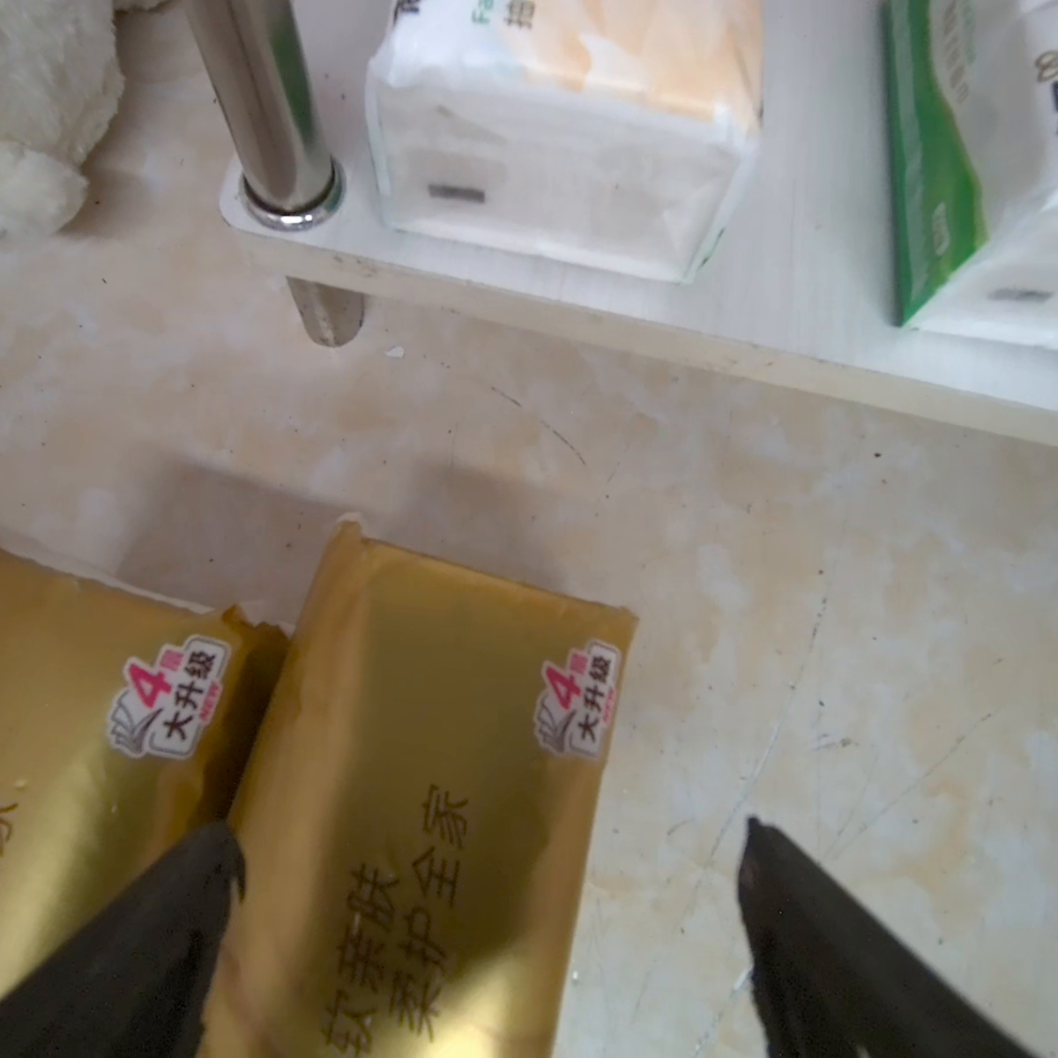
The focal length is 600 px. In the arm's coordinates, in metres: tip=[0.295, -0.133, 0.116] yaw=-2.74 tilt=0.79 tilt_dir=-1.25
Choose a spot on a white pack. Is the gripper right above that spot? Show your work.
White pack: at (567, 122)
Spot straight below the gripper: (467, 828)
Error right in the picture: about 0.020 m
Error up in the picture: about 0.139 m
Picture right, in the arm's axes = (cos(yaw), sin(yaw)) = (cos(-2.74), sin(-2.74)) = (-0.920, -0.391)
Picture up, in the arm's axes = (-sin(yaw), cos(yaw)) = (0.391, -0.920)
Move = error right * picture right + error up * picture up = 0.020 * (-0.920, -0.391) + 0.139 * (0.391, -0.920) = (0.036, -0.136) m
New position = tip + move = (0.295, -0.133) + (0.036, -0.136) = (0.331, -0.269) m
Length of the move = sqrt(0.036^2 + (-0.136)^2) = 0.141 m
Lined up (within 0.02 m)? 0.141 >= 0.02, so no
